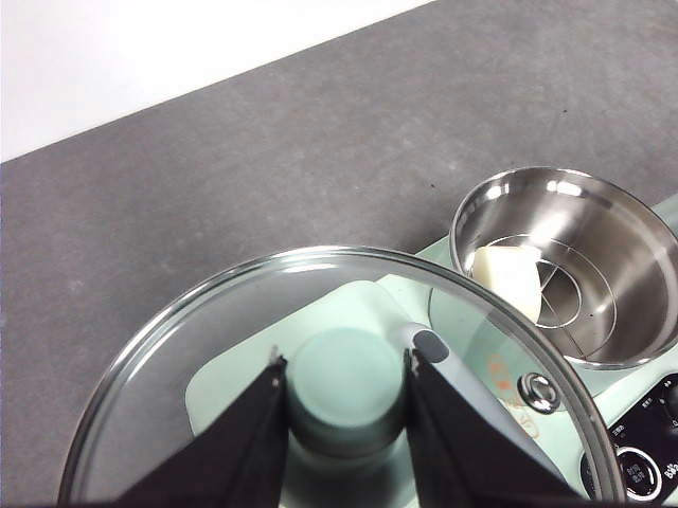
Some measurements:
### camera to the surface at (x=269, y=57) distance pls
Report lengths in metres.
0.647 m

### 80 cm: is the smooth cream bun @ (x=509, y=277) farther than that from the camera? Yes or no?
no

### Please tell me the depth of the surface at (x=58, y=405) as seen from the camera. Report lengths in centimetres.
38.8 cm

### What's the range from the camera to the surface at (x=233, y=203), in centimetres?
51.1 cm

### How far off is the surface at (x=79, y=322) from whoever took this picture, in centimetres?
42.9 cm

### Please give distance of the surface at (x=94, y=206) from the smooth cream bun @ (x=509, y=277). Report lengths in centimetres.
41.4 cm

